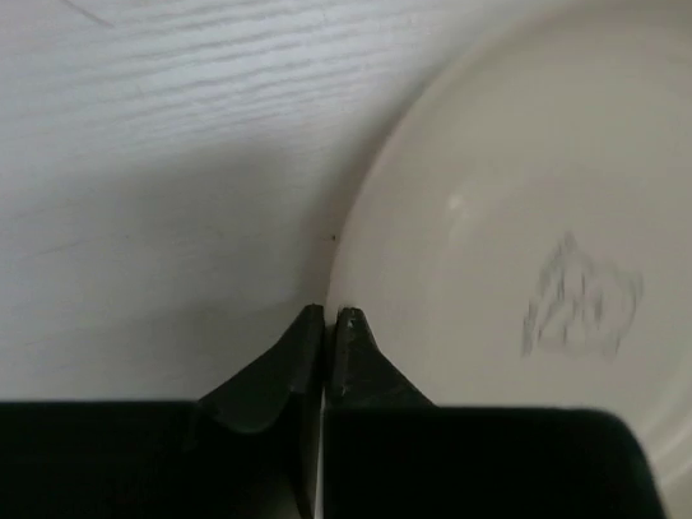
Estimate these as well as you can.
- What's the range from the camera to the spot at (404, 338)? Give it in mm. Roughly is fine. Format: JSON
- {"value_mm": 166}
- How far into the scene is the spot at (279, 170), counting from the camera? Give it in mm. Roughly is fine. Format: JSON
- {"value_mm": 145}
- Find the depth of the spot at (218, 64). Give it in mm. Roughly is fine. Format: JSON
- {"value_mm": 135}
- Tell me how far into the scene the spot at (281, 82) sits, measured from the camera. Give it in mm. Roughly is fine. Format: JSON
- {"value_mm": 139}
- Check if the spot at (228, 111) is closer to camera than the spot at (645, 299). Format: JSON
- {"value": true}
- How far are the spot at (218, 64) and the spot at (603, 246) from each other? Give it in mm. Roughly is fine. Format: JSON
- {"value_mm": 139}
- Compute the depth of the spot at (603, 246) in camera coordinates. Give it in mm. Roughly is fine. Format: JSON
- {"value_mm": 173}
